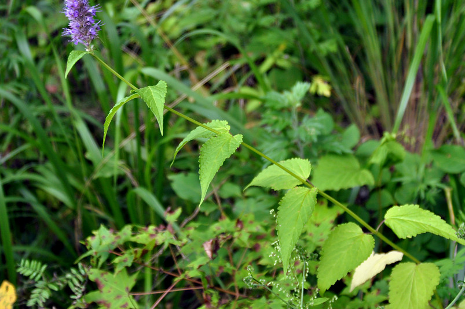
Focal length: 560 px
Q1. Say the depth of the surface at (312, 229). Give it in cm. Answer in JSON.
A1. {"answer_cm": 59.8}

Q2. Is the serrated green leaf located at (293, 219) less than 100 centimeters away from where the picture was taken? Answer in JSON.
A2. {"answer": true}

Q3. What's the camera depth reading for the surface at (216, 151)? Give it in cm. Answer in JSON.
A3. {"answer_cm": 42.8}

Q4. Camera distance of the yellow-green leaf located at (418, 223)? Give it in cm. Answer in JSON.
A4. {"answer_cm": 45.7}

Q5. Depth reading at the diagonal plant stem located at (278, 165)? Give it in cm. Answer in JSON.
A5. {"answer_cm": 45.9}

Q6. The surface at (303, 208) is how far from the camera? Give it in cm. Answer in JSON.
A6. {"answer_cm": 43.9}

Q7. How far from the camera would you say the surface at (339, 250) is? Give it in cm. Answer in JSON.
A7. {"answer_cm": 46.8}

